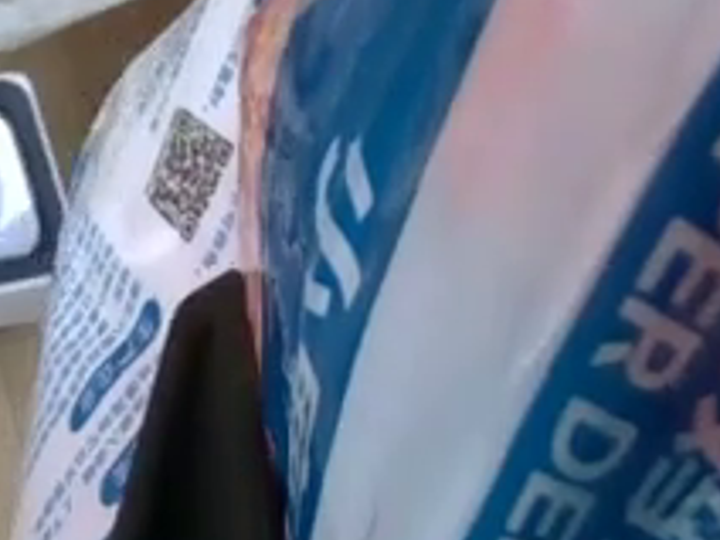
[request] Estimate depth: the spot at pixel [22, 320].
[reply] 0.480 m.
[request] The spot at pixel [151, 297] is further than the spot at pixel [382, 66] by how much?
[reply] 0.058 m.
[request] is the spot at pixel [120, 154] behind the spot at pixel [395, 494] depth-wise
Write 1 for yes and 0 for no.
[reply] 1
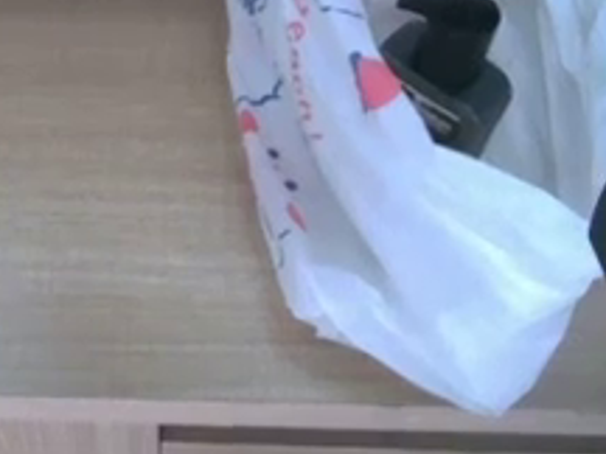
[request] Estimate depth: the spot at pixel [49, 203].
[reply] 0.489 m.
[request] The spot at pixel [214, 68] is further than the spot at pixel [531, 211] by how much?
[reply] 0.190 m.
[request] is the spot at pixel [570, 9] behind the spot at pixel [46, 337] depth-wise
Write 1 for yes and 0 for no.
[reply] 1
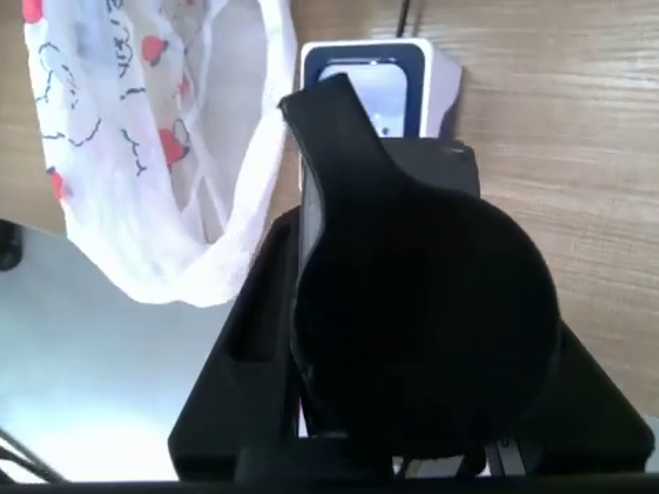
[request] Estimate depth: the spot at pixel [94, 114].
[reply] 0.373 m.
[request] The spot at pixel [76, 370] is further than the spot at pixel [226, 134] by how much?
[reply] 1.396 m.
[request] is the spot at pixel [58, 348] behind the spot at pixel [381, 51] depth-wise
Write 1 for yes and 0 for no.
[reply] 1
